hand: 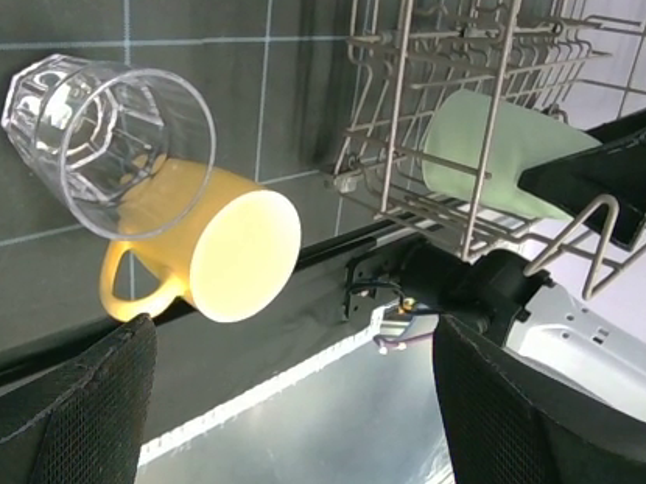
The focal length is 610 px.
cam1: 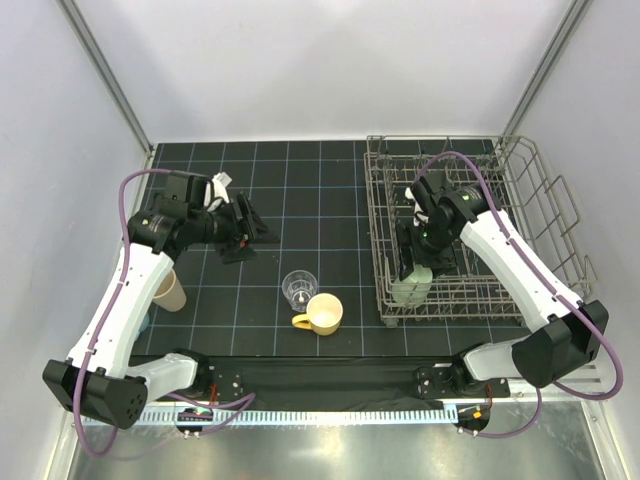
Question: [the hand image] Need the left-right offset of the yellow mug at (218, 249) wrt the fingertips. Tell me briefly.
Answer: Around 4.3 cm to the left.

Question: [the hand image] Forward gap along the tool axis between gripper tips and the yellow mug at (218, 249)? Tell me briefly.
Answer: Roughly 12.9 cm.

